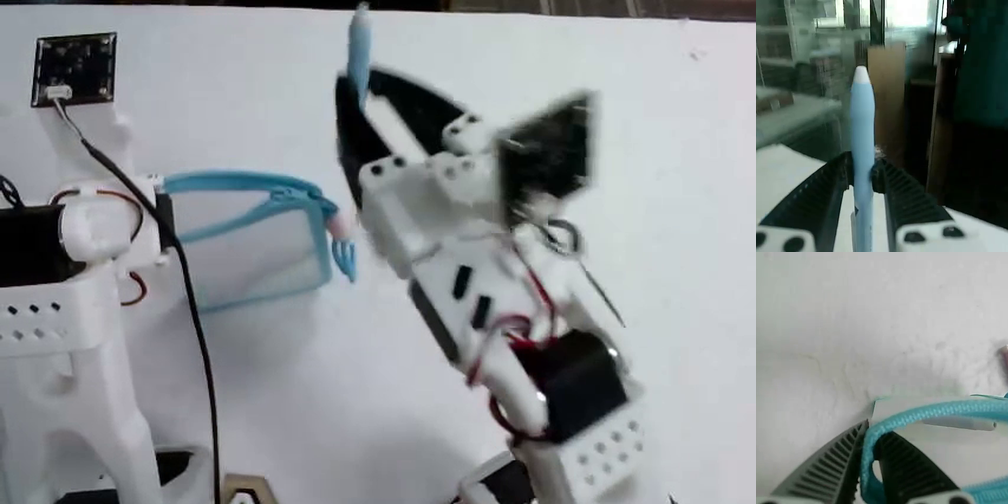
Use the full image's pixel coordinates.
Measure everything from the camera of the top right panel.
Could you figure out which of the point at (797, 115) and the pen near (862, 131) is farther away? point at (797, 115)
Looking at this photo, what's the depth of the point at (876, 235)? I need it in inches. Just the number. 17.9
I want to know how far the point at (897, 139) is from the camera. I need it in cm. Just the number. 155.7
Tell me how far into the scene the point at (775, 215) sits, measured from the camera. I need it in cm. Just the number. 8.4
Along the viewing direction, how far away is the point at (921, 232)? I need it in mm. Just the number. 78
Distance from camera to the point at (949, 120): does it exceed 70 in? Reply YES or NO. NO
